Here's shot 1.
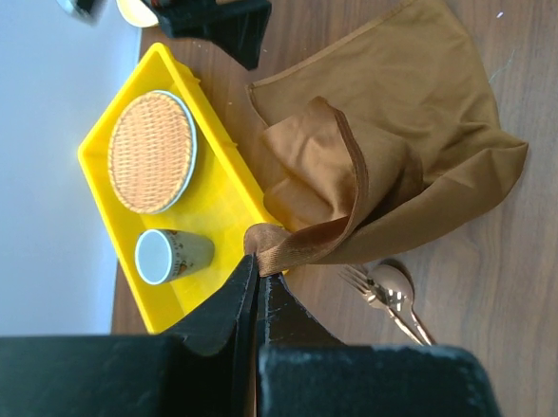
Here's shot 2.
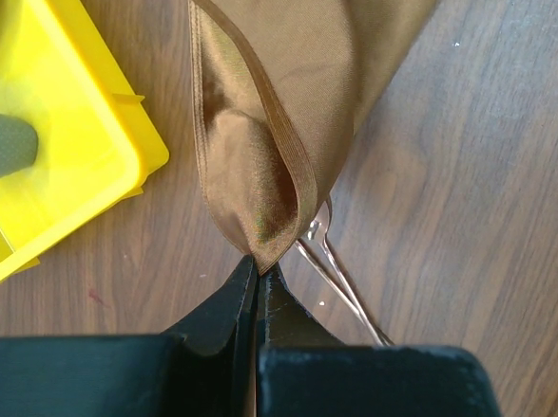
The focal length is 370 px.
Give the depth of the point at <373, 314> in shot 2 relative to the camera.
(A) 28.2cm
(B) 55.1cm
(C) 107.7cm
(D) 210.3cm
(A) 28.2cm
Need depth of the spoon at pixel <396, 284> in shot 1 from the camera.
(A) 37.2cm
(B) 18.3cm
(A) 37.2cm
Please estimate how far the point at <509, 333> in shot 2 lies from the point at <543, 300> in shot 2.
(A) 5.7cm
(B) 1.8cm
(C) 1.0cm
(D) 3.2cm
(D) 3.2cm
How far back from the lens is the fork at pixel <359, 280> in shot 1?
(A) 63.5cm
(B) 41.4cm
(B) 41.4cm
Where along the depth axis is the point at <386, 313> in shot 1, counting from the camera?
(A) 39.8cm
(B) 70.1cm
(A) 39.8cm
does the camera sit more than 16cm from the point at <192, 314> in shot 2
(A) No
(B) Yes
(A) No
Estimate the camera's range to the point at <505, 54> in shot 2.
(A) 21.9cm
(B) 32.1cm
(A) 21.9cm
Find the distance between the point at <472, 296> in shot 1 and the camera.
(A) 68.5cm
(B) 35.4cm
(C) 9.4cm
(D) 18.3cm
(B) 35.4cm
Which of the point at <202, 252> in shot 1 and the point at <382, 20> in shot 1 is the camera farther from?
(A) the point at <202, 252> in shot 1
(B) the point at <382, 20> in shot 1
(A) the point at <202, 252> in shot 1
